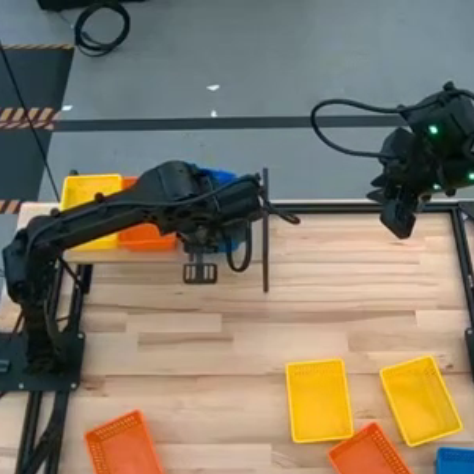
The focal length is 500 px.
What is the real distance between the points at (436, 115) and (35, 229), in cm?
52.4
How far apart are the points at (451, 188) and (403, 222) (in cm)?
7.7
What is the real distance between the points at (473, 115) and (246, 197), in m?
0.308
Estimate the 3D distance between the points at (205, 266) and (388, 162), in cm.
32.6
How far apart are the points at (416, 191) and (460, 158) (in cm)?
8.5
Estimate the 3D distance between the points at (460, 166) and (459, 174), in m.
0.011
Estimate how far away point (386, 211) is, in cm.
69.8
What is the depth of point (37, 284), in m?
0.684
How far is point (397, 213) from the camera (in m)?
0.698
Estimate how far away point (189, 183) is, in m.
0.652
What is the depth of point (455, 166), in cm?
65.6
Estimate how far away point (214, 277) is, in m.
0.814
